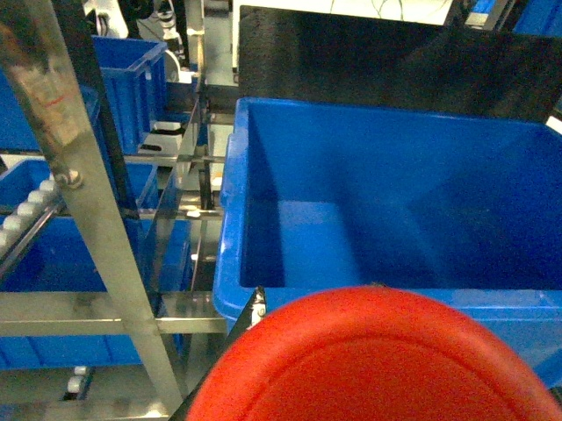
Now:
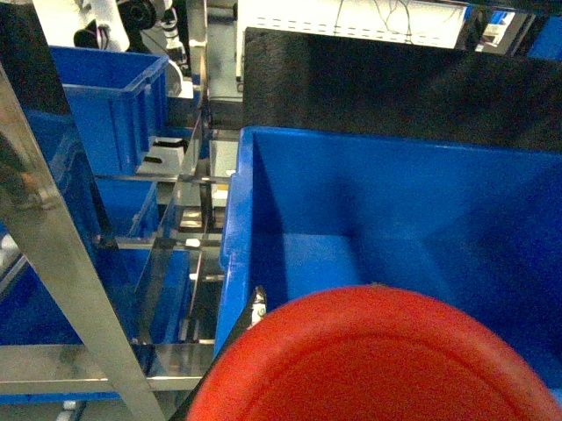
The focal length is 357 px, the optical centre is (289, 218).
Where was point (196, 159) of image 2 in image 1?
[195, 142]
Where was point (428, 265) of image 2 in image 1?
[412, 228]
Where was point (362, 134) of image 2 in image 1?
[349, 104]
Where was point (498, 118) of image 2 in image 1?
[474, 89]
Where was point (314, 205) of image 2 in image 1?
[307, 173]
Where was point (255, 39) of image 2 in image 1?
[248, 15]
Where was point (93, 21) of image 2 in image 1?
[93, 10]
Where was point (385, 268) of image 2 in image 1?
[373, 231]
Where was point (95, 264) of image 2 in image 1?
[115, 194]
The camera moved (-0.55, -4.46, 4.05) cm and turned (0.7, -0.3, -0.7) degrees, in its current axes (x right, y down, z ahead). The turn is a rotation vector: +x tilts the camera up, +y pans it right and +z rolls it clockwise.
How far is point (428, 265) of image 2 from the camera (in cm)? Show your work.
In image 1: (412, 228)
Lens distortion: small
With the camera's turn undone = (412, 228) rotated by (-0.7, 0.3, 0.7) degrees = (414, 234)
Shift in y = 234 - 265 = -31 px
Pixels from centre = 234 - 218 = 16 px
Depth = (focal length * move down - pixels from centre * move ahead) / shift = (357 * (-4.46) - 16 * 4.05) / (-31) = (-1592.22 - 64.8) / (-31) = -1657.02 / (-31) = 53.5 cm
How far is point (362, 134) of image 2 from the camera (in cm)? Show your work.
In image 1: (349, 104)
Lens distortion: small
With the camera's turn undone = (349, 104) rotated by (-0.7, 0.3, 0.7) degrees = (352, 109)
Shift in y = 109 - 134 = -25 px
Pixels from centre = 109 - 218 = -109 px
Depth = (focal length * move down - pixels from centre * move ahead) / shift = (357 * (-4.46) - (-109) * 4.05) / (-25) = (-1592.22 - (-441.45)) / (-25) = -1150.77 / (-25) = 46.0 cm
